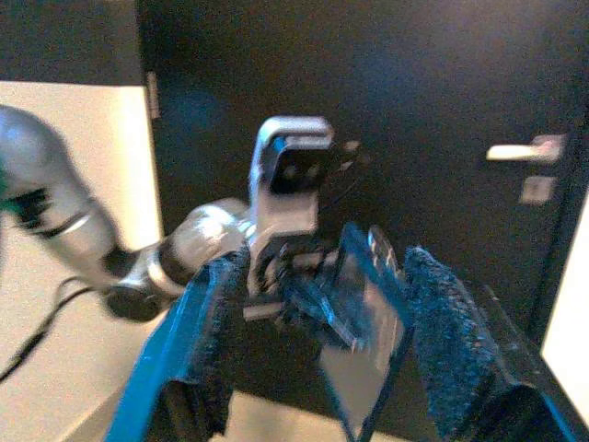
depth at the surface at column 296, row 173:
23 centimetres.
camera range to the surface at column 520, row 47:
76 centimetres.
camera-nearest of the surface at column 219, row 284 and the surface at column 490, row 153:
The surface at column 219, row 284.
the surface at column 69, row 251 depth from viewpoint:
35 centimetres.
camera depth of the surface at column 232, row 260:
10 centimetres.
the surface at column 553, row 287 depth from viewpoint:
82 centimetres.
